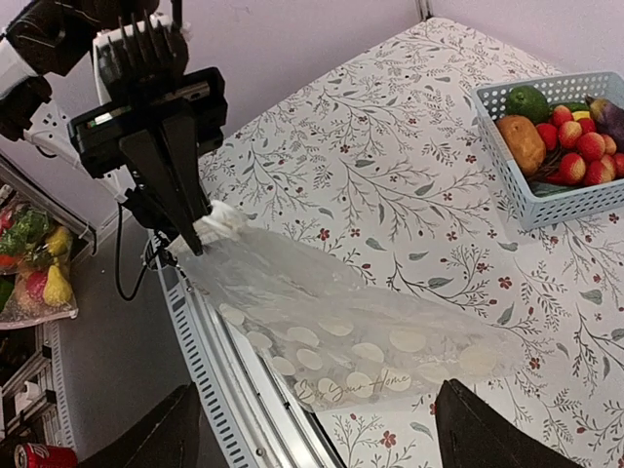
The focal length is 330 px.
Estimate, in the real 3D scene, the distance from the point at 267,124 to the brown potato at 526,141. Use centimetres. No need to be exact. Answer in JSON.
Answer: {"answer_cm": 49}
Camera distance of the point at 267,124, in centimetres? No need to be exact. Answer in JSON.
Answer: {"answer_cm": 65}
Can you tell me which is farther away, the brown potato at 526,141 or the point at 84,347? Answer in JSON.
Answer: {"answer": "point at 84,347"}
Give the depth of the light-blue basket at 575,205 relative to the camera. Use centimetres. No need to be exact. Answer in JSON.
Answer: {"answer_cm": 31}
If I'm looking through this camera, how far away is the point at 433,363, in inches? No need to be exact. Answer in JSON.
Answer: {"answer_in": 13}
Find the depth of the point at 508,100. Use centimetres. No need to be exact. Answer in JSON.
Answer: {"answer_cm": 38}
